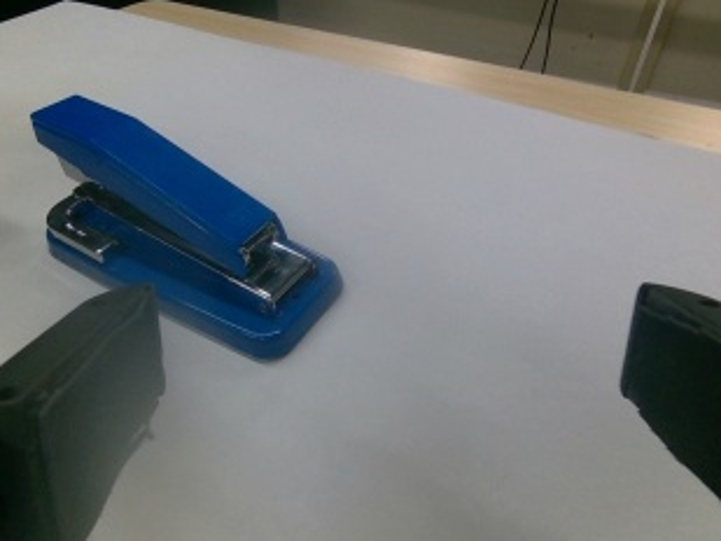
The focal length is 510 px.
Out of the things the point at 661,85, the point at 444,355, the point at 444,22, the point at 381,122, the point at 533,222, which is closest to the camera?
the point at 444,355

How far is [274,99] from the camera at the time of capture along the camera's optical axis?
327mm

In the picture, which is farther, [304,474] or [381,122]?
[381,122]

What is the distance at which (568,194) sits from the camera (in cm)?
24.4

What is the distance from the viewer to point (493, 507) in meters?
0.140

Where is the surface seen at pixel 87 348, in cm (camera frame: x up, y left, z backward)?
(-1.1, 3.8, -6.9)

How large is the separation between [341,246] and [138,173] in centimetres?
8.7

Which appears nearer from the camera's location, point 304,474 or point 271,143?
point 304,474

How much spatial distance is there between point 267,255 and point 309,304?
2.4cm

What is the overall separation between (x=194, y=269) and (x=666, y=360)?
154 millimetres

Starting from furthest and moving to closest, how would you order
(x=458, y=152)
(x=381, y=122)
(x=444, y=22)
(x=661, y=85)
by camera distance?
(x=444, y=22), (x=661, y=85), (x=381, y=122), (x=458, y=152)

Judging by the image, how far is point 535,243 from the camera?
21.9cm

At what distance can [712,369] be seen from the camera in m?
0.075

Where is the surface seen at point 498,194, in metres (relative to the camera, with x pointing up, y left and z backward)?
(0.036, -0.066, -0.245)

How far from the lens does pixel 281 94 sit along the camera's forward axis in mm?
331

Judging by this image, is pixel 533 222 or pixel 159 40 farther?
pixel 159 40

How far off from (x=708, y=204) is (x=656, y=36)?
1.199 m

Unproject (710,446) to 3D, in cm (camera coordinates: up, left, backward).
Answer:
(-2.6, -5.2, -7.7)

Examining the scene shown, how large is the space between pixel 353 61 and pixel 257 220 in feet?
0.961

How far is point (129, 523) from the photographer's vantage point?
0.138 metres

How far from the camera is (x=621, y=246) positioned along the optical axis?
21.6cm

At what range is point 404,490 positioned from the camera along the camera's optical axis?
14.4cm

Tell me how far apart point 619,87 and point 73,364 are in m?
1.476
